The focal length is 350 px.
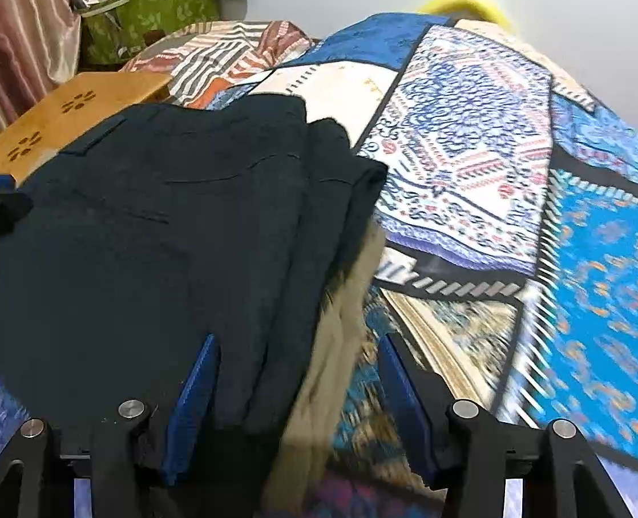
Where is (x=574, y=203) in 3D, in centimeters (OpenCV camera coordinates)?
(21.6, -4.5, 23.7)

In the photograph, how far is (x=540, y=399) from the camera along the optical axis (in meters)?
0.125

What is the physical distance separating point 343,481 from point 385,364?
0.179 ft

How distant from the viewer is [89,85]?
0.537 meters

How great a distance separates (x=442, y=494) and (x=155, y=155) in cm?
23.3

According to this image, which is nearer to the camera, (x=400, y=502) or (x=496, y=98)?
(x=400, y=502)

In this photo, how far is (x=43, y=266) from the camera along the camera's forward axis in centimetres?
14.7

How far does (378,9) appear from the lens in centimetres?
100.7

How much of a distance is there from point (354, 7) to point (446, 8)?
34.0cm

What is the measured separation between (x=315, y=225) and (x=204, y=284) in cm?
5.7

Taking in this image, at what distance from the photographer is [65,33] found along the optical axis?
0.959m

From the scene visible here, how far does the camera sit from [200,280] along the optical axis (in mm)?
146

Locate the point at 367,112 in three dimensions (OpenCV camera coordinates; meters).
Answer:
(0.046, -0.137, 0.309)

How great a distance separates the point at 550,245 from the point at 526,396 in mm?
132

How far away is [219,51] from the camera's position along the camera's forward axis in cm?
63.6

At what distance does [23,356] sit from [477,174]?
326 mm

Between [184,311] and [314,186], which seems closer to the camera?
[184,311]

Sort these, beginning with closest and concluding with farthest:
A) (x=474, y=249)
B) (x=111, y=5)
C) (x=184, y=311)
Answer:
(x=184, y=311) → (x=474, y=249) → (x=111, y=5)

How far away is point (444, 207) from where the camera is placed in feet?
0.822

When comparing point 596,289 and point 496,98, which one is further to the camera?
point 496,98

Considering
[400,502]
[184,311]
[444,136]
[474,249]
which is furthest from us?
[444,136]

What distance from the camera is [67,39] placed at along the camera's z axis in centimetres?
97.7

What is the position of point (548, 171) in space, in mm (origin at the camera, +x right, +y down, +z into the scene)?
(206, -77, 260)
